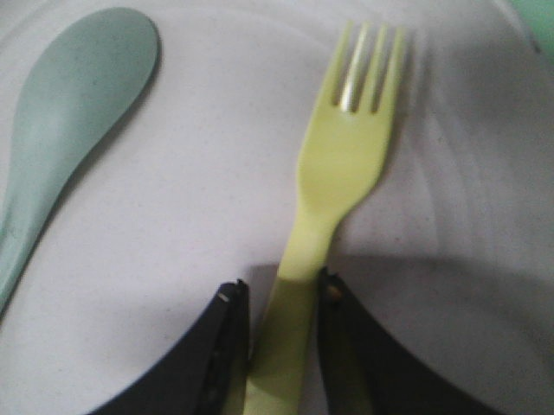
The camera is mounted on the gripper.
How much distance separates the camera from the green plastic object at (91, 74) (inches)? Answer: 5.1 inches
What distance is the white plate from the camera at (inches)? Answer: 4.8 inches
